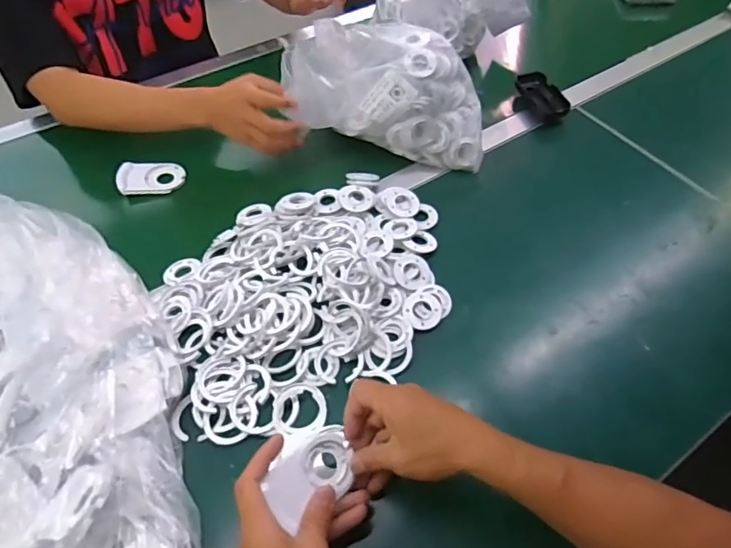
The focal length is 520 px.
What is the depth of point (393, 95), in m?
0.669
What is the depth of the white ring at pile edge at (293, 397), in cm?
52.0
